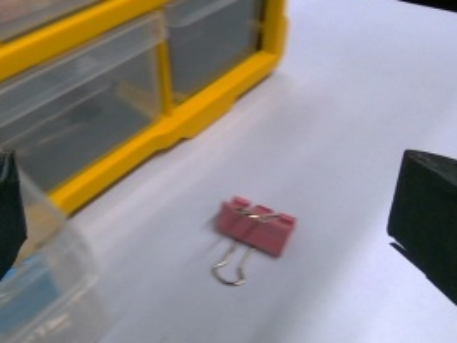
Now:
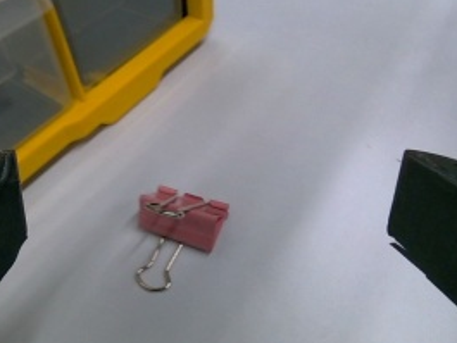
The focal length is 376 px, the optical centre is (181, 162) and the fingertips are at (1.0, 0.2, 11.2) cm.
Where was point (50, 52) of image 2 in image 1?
[153, 72]
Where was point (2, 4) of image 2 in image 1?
[131, 32]
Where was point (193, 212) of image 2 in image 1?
[268, 221]
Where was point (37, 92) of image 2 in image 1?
[128, 104]
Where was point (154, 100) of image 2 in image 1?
[227, 121]
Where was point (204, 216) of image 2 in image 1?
[277, 224]
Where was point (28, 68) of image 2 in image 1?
[124, 83]
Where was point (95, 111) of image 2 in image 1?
[181, 125]
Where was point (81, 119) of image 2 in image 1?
[169, 132]
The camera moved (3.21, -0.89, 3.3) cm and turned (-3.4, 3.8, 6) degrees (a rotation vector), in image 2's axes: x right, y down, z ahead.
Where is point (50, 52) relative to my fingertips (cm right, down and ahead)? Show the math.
Match in image 1: (153, 72)
Lens distortion: small
Corrected for the turn = (153, 72) rotated by (3.4, -3.8, -6) degrees = (116, 52)
Disparity in x = 116 − 50 = 66 px
Pixels from centre = 116 − 181 = -65 px
Depth = (focal length × move right − pixels from centre × move ahead) ÷ disparity = (376 × 3.21 − (-65) × 3.3) ÷ 66 = (1206.96 − (-214.5)) ÷ 66 = 1421.46 ÷ 66 = 21.5 cm
Right of the camera = (x − centre x) × depth ÷ focal length = (50 − 181) × 21.5 ÷ 376 = -7.5 cm
Down from the camera = (y − centre y) × depth ÷ focal length = (52 − 162) × 21.5 ÷ 376 = -6.3 cm
Offset = (right, down, depth) − fingertips = (-7.5, -6.3, 21.5) − (1.0, 0.2, 11.2) = (-8.5, -6.5, 10.3) cm
Would closing now pinch that exact spot? no
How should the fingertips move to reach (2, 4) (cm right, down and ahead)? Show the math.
Match in image 1: (131, 32)
Lens distortion: small
Corrected for the turn = (131, 32) rotated by (3.4, -3.8, -6) degrees = (89, 12)
Disparity in x = 89 − 2 = 87 px
Pixels from centre = 89 − 181 = -92 px
Depth = (focal length × move right − pixels from centre × move ahead) ÷ disparity = (376 × 3.21 − (-92) × 3.3) ÷ 87 = (1206.96 − (-303.6)) ÷ 87 = 1510.56 ÷ 87 = 17.4 cm
Right of the camera = (x − centre x) × depth ÷ focal length = (2 − 181) × 17.4 ÷ 376 = -8.3 cm
Down from the camera = (y − centre y) × depth ÷ focal length = (4 − 162) × 17.4 ÷ 376 = -7.3 cm
Offset = (right, down, depth) − fingertips = (-8.3, -7.3, 17.4) − (1.0, 0.2, 11.2) = (-9.3, -7.5, 6.2) cm
Would closing now pinch that exact spot? no
